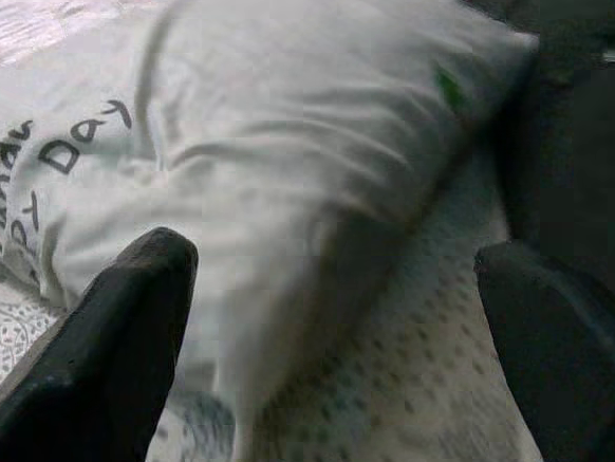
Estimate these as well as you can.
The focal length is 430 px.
How far does the camera sit from the surface at <98, 181>, in centimeters? Answer in a sentence.
From the viewpoint of this photo, the surface at <98, 181> is 22.3 centimeters away.

Could you check if the surface at <204, 222> is closer to the camera than 30 centimeters?
Yes

Along the viewing direction, how far away is the surface at <5, 263>, in centimeters? Answer in a sentence.
Judging by eye, the surface at <5, 263> is 27.3 centimeters from the camera.

what depth is the surface at <393, 407> at
In centimeters, please. Answer in a sentence.
The range from the camera to the surface at <393, 407> is 27.8 centimeters.

Is it more than 69 centimeters from the camera to the surface at <461, 92>?
No

